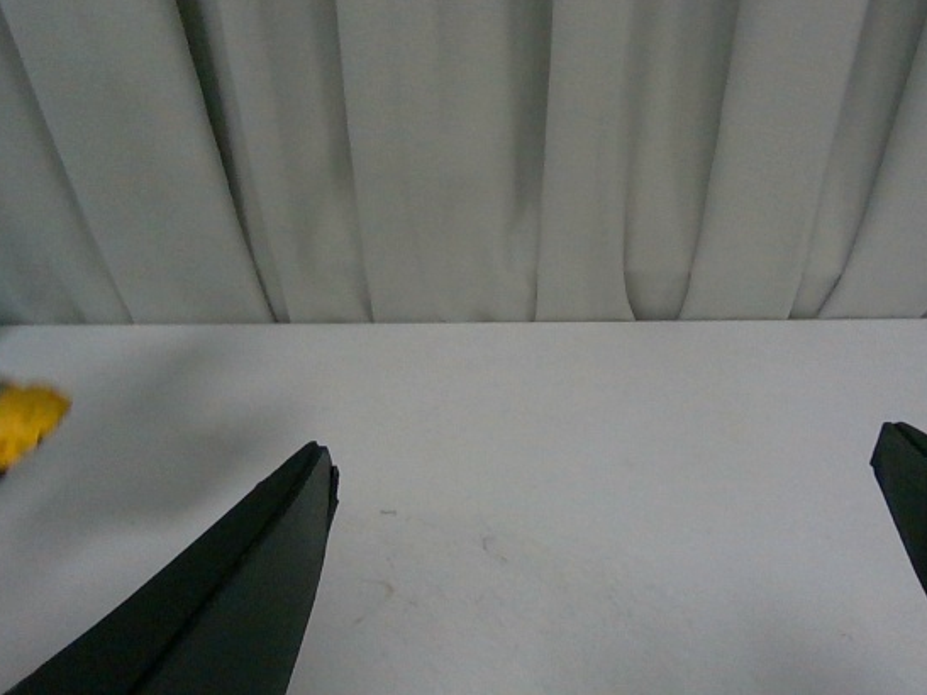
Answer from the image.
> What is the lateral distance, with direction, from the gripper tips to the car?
22.0 cm left
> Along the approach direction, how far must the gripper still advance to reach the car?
13.3 cm
